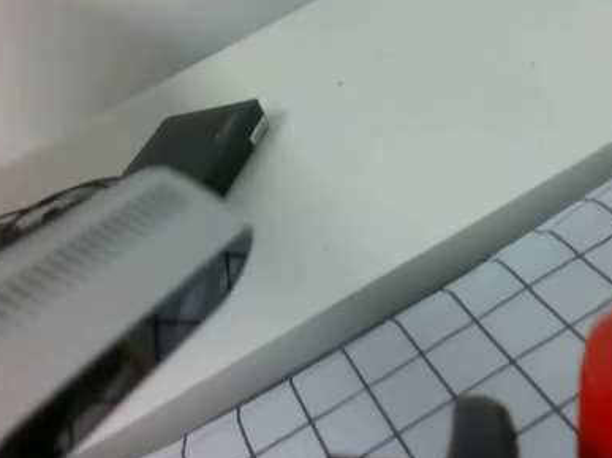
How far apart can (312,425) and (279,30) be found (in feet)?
2.24

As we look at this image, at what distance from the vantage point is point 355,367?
0.61 metres

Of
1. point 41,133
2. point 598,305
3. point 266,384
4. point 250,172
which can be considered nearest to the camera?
point 598,305

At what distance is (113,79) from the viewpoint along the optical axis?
136.3cm

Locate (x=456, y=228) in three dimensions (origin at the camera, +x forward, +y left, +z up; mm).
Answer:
(690, -109, 0)

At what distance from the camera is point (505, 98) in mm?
809

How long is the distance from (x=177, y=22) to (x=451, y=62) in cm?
55.8

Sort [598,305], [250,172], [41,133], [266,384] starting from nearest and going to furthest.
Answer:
[598,305], [266,384], [250,172], [41,133]

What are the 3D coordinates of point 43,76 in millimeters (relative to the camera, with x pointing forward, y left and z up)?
(1332, 357, 209)

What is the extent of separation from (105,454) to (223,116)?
399 millimetres

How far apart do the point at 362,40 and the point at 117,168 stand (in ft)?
0.98

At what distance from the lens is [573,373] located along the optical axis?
0.53 m

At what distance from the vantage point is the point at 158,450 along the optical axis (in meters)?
0.63

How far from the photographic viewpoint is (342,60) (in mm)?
1017

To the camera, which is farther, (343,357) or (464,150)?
(464,150)

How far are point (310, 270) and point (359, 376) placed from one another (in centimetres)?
13.9

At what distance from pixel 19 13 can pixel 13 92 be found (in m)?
0.11

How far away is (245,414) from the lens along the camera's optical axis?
24.31 inches

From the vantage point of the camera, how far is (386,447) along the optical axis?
542mm

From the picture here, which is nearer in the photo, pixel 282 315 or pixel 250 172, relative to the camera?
pixel 282 315

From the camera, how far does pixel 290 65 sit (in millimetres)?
1063

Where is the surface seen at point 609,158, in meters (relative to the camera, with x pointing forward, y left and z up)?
(0.698, -0.226, 0.052)

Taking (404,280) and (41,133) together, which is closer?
(404,280)
